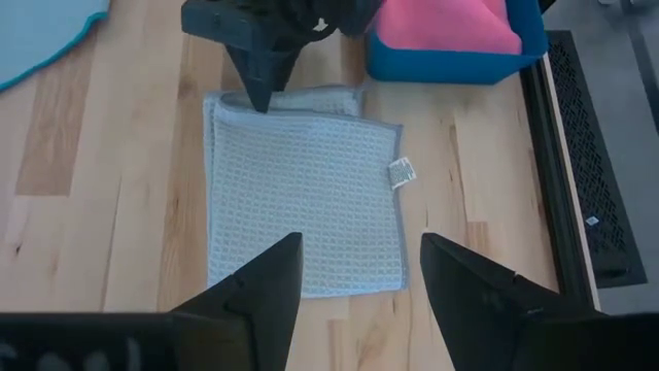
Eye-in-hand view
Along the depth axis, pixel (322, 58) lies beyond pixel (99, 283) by 9 cm.
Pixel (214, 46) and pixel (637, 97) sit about 190 cm from each other.
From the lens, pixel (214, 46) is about 37 cm away.
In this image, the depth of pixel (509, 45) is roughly 36 cm.
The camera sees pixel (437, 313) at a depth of 9 cm.
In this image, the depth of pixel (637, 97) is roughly 150 cm.
